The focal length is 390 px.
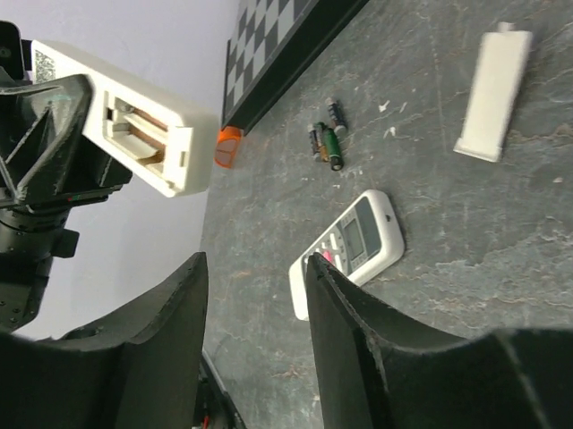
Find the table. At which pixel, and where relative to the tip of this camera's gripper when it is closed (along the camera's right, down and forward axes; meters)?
[510,223], offset (0.121, -0.013, 0.047)

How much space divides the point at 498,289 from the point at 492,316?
0.01 meters

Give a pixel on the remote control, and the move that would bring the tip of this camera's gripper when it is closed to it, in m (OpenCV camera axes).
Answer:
[143, 134], offset (-0.054, -0.054, 0.023)

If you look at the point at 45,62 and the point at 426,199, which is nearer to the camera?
the point at 45,62

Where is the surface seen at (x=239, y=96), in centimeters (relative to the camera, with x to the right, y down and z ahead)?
(-6.3, -15.6, 51.0)

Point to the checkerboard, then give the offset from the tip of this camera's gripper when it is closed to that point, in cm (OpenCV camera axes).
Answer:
(277,54), offset (0.2, -18.6, 25.7)

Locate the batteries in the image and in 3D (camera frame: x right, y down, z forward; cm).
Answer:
(328, 143), at (3.6, -6.3, 34.6)

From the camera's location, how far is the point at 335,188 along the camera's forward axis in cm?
34.3

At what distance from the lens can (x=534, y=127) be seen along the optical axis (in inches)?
7.54

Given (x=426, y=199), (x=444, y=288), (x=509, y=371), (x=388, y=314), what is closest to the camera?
(x=509, y=371)

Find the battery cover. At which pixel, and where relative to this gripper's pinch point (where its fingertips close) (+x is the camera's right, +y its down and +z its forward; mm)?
[494, 94], offset (117, -79, 55)

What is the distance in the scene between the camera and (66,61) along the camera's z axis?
0.19 metres

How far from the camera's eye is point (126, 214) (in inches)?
29.91

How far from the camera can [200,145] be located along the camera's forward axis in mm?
149

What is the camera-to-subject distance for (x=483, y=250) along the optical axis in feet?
0.68

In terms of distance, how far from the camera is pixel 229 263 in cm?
57.6

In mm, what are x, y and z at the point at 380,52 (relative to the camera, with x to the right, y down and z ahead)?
(74, -128, 309)

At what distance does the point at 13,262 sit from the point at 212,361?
0.36 m

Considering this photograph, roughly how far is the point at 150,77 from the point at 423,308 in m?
0.70

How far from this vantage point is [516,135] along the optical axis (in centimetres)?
19.9

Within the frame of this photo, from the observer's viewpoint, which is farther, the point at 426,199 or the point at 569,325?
the point at 426,199

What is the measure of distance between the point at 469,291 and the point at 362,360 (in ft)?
0.55

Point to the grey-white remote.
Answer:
(349,246)
